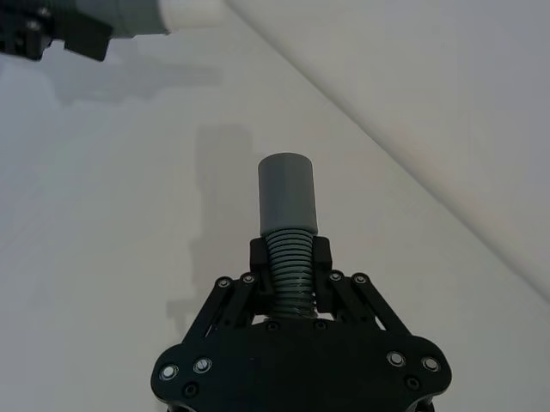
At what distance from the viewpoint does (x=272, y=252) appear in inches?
5.77

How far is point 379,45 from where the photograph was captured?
0.949 ft

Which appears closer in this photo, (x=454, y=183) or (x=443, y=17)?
(x=443, y=17)

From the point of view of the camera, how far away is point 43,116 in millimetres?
260

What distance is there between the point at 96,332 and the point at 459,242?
0.30m

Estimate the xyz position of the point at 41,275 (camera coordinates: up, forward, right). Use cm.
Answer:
(-4.6, 22.0, -15.5)

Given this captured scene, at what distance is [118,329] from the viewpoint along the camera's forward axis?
0.22 meters

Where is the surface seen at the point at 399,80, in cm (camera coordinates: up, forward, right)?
(11.1, 29.5, 10.7)

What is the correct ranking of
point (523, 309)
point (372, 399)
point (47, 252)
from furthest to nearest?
point (523, 309) > point (47, 252) > point (372, 399)

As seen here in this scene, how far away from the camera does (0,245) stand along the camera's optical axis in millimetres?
222

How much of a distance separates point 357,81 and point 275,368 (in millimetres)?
296

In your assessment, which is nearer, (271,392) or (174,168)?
(271,392)

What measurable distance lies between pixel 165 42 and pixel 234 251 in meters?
0.21

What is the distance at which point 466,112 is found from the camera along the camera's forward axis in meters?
0.27

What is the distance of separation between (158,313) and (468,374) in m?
0.24

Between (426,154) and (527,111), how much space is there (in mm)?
90

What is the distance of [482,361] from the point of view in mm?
264

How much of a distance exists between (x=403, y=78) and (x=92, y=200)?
27.1cm

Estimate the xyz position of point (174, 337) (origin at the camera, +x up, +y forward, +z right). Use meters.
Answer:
(-0.088, 0.223, -0.067)

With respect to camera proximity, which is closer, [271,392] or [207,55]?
[271,392]

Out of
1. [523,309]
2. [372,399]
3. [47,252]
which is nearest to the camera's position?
[372,399]

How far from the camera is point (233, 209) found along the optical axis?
266 mm

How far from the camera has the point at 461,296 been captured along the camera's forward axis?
282 millimetres
